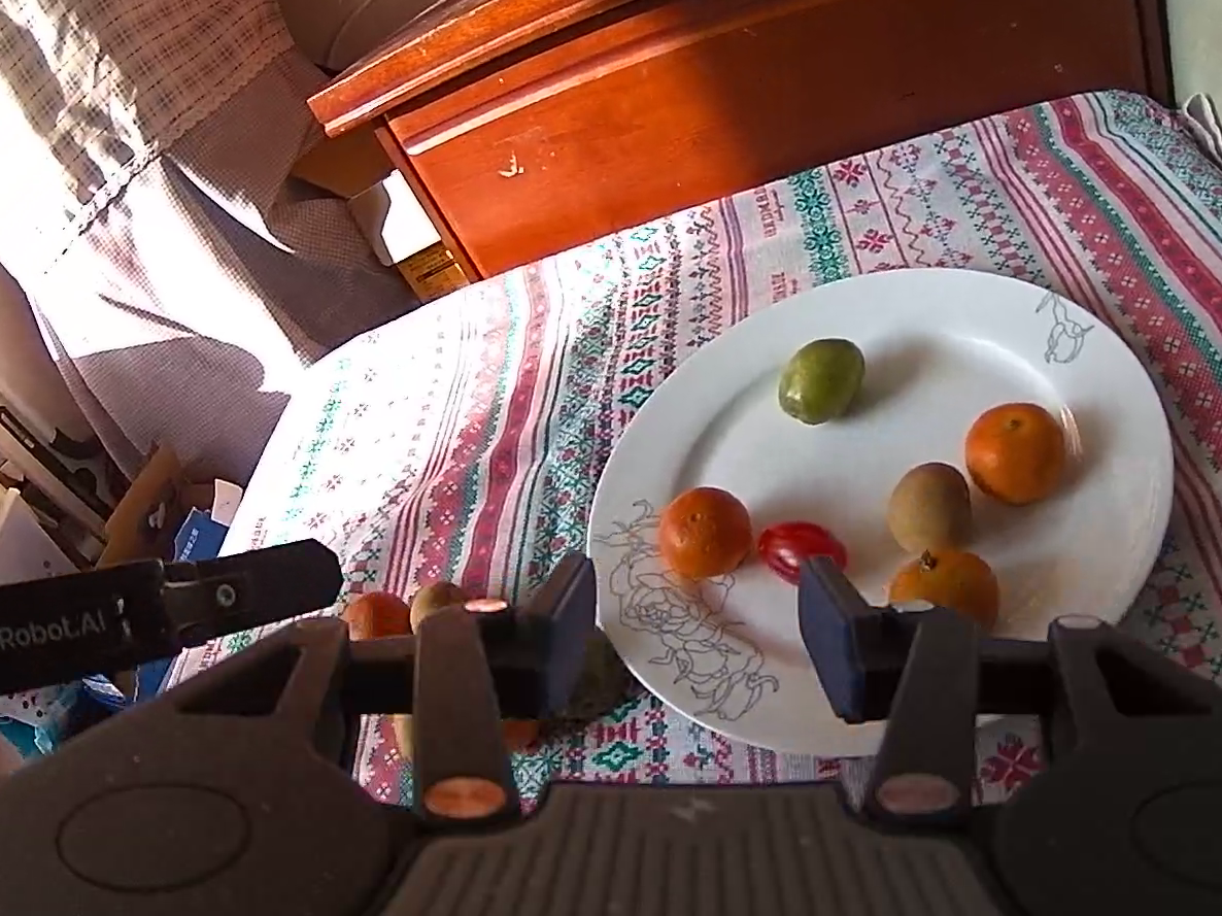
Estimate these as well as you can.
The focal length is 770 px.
Input: If the green fruit at (x=823, y=375)'s image x-coordinate (increasing rightward) were mistakenly reported using the orange at (x=1018, y=445)'s, would the value be too small or too large?
Output: Too large.
Input: If the orange at (x=1018, y=445) were shoved to the left across the picture, would it head toward the edge or the middle?
Output: The middle.
Input: To slide the white plate at (x=949, y=343) away from the centre of the photo, which side of it should I push, right or left?
Output: Left.
